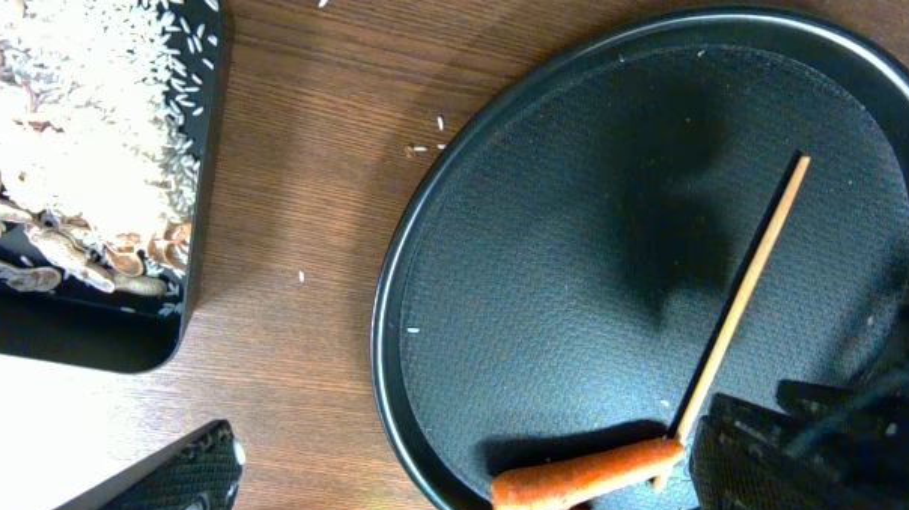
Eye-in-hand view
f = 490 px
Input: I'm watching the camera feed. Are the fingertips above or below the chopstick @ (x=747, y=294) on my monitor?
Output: Below.
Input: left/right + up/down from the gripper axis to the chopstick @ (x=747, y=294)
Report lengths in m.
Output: 0.174 m right; 0.074 m down.
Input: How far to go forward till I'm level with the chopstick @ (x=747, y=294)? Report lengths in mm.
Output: Roughly 197 mm.
